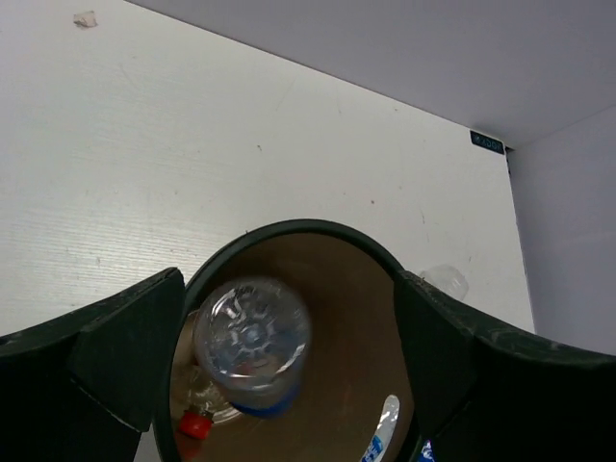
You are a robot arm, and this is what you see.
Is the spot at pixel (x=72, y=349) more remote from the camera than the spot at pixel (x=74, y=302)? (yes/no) No
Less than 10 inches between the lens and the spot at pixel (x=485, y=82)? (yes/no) No
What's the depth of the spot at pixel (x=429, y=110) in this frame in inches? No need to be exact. 29 inches
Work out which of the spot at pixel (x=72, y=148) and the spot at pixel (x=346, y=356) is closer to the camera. The spot at pixel (x=346, y=356)
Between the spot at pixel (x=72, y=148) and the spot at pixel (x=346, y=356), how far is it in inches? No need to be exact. 15 inches
